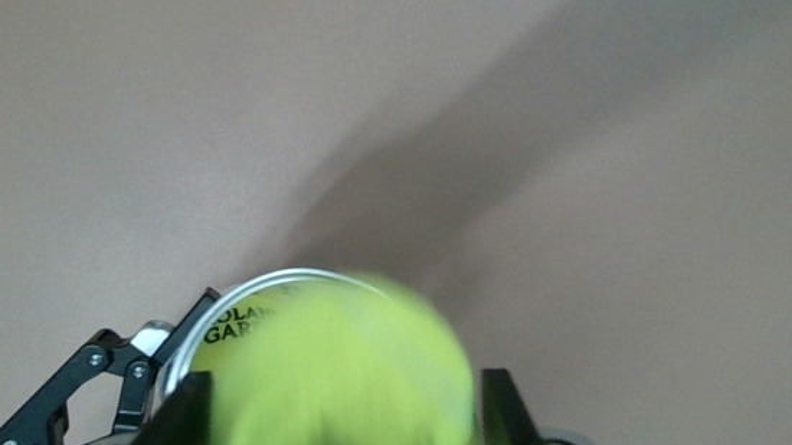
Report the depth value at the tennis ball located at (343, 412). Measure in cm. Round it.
14
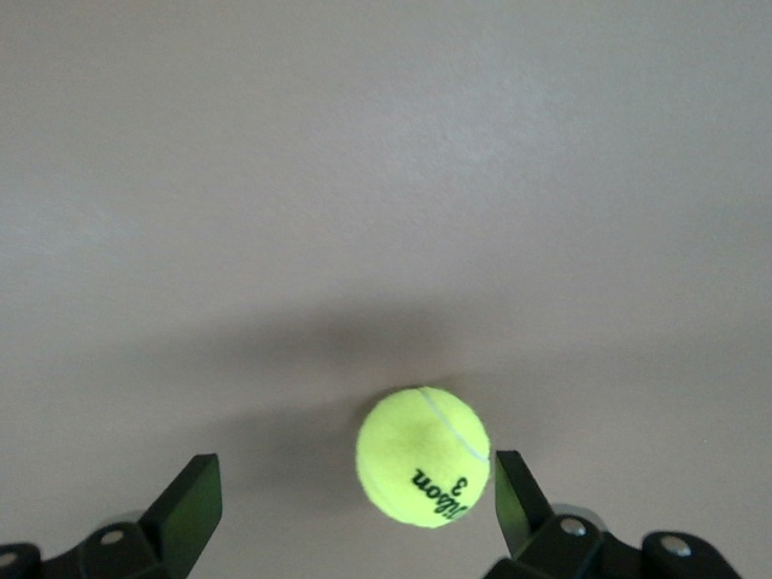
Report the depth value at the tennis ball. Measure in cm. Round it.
22
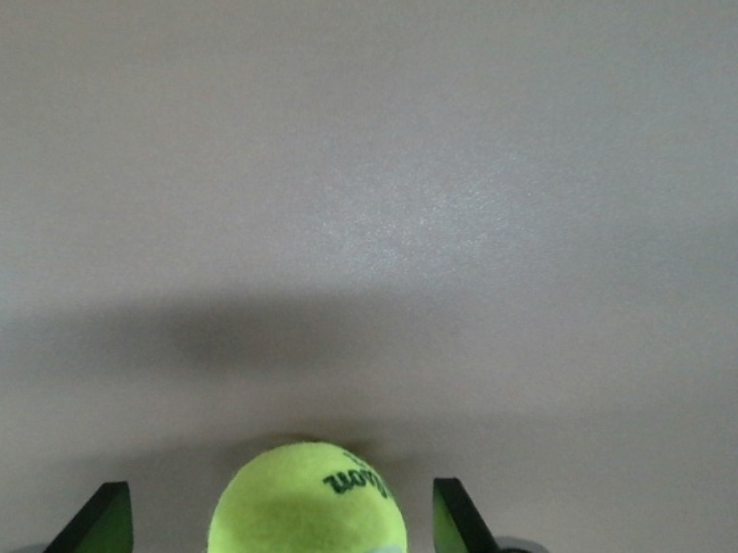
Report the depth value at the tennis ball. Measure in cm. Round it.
14
